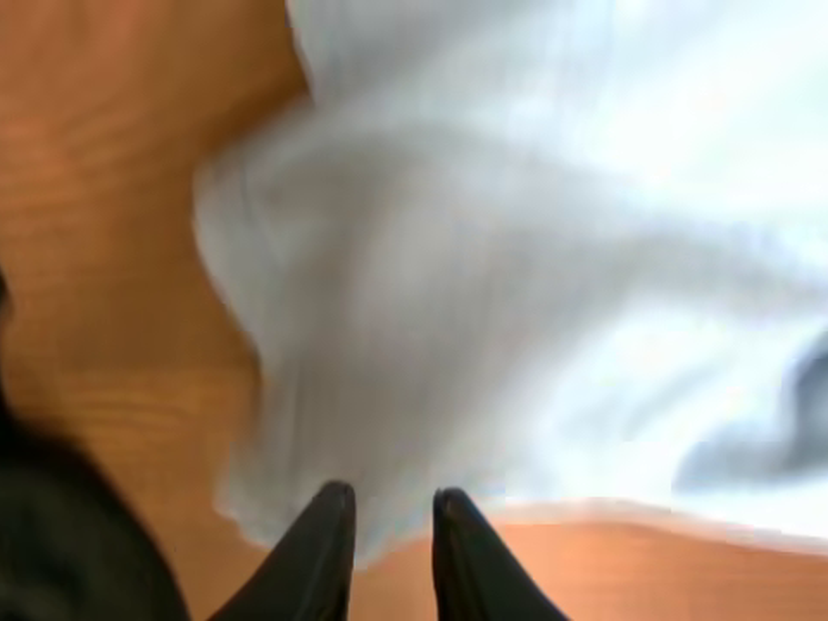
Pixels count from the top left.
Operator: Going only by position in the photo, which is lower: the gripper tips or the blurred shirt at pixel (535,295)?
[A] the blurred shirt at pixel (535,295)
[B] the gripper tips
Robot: B
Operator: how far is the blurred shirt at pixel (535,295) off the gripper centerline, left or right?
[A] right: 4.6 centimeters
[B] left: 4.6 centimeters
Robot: A
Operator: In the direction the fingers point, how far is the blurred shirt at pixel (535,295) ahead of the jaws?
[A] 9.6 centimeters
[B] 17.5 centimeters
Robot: A
